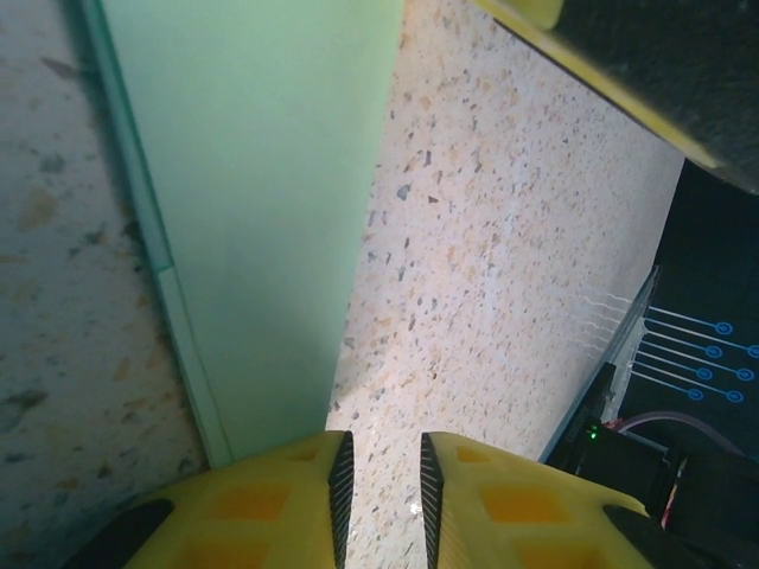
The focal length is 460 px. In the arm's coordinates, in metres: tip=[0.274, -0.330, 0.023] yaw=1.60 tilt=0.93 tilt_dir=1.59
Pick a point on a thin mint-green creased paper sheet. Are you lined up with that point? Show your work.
Thin mint-green creased paper sheet: at (249, 103)
Going straight down, the gripper lands at: (336, 424)
Offset right in the image ≈ -0.013 m
Offset up in the image ≈ 0.066 m
Image right, in the arm's axes = (cos(yaw), sin(yaw)) = (cos(1.60), sin(1.60)) = (-0.029, 1.000)
Image up, in the arm's axes = (-sin(yaw), cos(yaw)) = (-1.000, -0.029)
Move = offset right × image right + offset up × image up = -0.013 × (-0.029, 1.000) + 0.066 × (-1.000, -0.029) = (-0.066, -0.015) m
Goal = tip + move = (0.274, -0.330) + (-0.066, -0.015) = (0.208, -0.345) m
Distance to move = √((-0.066)² + (-0.015)²) = 0.068 m
Lined up (within 0.02 m)? 0.068 ≥ 0.02, so no
